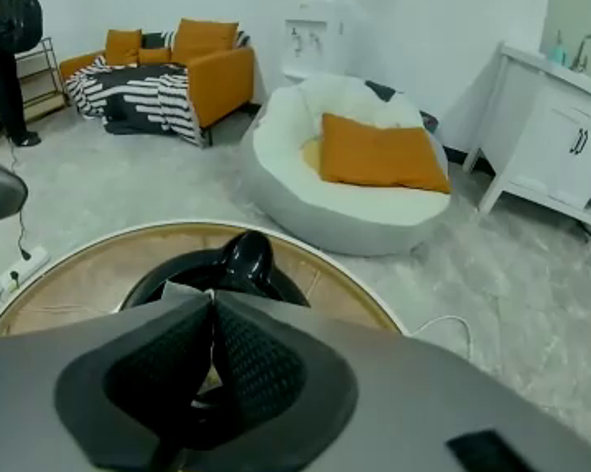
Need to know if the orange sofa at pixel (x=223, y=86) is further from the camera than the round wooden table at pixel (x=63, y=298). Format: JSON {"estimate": true}
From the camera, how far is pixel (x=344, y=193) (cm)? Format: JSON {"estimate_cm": 92.1}
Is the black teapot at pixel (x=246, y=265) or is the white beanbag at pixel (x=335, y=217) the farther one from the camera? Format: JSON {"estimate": "white beanbag"}
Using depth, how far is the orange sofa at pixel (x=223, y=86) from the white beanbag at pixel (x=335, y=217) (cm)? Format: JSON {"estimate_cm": 104.2}
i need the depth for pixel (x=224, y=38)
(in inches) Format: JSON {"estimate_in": 48.3}
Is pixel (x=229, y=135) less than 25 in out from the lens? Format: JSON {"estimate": false}
